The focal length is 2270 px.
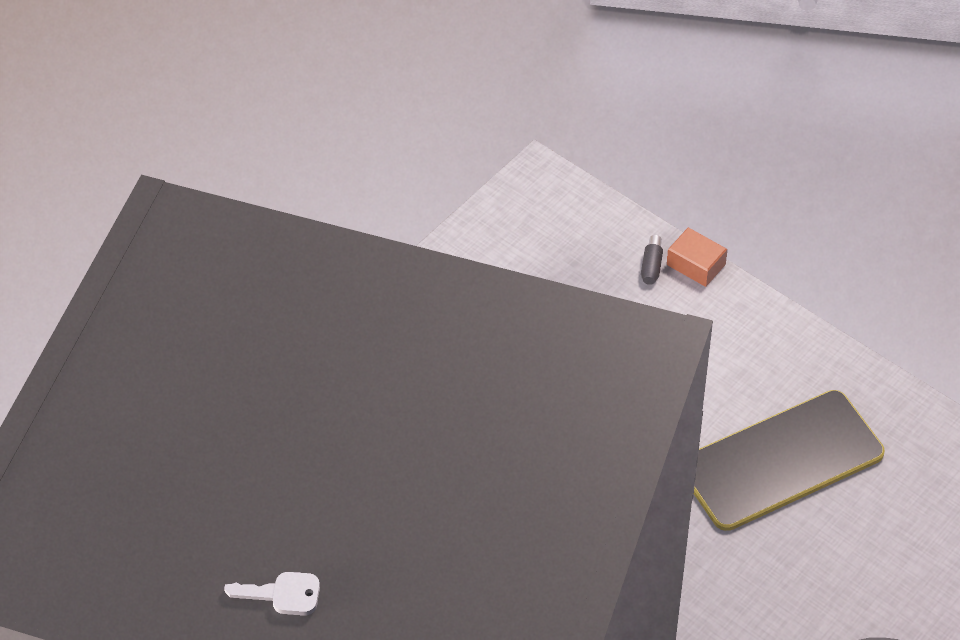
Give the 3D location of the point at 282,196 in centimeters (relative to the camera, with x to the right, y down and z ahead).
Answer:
(-27.1, -16.9, 310.6)

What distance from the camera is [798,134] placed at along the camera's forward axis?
3164 millimetres

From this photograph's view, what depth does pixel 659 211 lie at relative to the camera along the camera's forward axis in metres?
3.082

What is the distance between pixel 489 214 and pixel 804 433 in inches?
13.95

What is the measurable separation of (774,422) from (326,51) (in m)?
1.551

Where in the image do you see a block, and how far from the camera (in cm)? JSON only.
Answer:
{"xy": [696, 256], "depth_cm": 195.3}

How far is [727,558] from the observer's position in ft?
5.903

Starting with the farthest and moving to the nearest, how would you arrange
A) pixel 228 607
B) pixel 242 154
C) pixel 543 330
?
pixel 242 154 → pixel 543 330 → pixel 228 607

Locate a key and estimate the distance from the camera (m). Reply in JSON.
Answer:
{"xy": [283, 593], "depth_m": 1.065}

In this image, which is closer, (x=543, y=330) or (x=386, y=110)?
(x=543, y=330)

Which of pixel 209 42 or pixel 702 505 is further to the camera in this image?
pixel 209 42

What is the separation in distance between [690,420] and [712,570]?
2.080 feet

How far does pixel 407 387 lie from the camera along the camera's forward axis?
114.1cm

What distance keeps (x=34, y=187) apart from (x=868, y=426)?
1.588 meters

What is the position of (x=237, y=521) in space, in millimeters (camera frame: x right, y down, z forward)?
(-117, 97, 1094)

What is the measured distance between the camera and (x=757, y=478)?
1834mm

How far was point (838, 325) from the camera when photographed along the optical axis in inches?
116.62

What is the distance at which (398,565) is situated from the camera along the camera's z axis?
107.8cm

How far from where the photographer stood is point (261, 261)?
1.191 m
